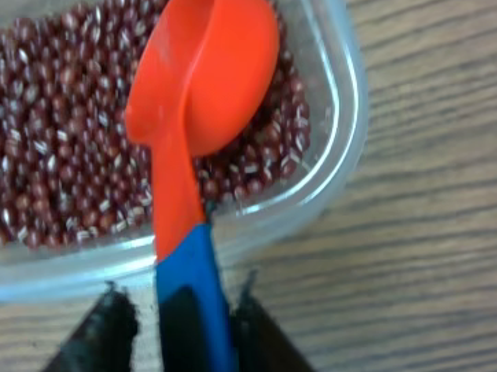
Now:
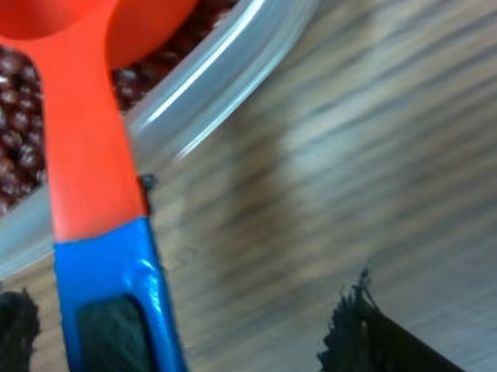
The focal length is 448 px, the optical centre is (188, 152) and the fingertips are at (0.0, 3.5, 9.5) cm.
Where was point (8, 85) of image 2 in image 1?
[67, 142]
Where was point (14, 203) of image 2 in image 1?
[46, 241]
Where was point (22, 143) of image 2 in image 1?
[62, 191]
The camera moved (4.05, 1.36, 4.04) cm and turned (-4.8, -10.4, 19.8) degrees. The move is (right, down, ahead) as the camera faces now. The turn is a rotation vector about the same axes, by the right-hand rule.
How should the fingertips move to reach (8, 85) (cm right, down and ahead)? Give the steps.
In image 1: (67, 142)
Lens distortion: small
Corrected for the turn = (67, 142) rotated by (4.8, 10.4, -19.8) degrees = (147, 133)
Disparity in x = 147 - 8 = 139 px
Pixels from centre = 147 - 188 = -41 px
Depth = (focal length · move right - pixels from centre · move ahead) / disparity = (448 · 4.05 - (-41) · 4.04) / 139 = (1814.4 - (-165.64)) / 139 = 1980.04 / 139 = 14.2 cm
Right of the camera = (x - centre x) · depth / focal length = (8 - 188) · 14.2 / 448 = -5.7 cm
Down from the camera = (y - centre y) · depth / focal length = (85 - 152) · 14.2 / 448 = -2.1 cm
From the fingertips = (right, down, depth) - fingertips = (-5.7, -2.1, 14.2) - (0.0, 3.5, 9.5) = (-5.7, -5.6, 4.7) cm
Between the fingers? no
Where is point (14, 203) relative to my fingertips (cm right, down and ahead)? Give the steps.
In image 1: (46, 241)
Lens distortion: small
Corrected for the turn = (46, 241) rotated by (4.8, 10.4, -19.8) degrees = (161, 228)
Disparity in x = 161 - 14 = 147 px
Pixels from centre = 161 - 188 = -27 px
Depth = (focal length · move right - pixels from centre · move ahead) / disparity = (448 · 4.05 - (-27) · 4.04) / 147 = (1814.4 - (-109.08)) / 147 = 1923.48 / 147 = 13.1 cm
Right of the camera = (x - centre x) · depth / focal length = (14 - 188) · 13.1 / 448 = -5.1 cm
Down from the camera = (y - centre y) · depth / focal length = (203 - 152) · 13.1 / 448 = 1.5 cm
From the fingertips = (right, down, depth) - fingertips = (-5.1, 1.5, 13.1) - (0.0, 3.5, 9.5) = (-5.1, -2.0, 3.6) cm
Between the fingers? no
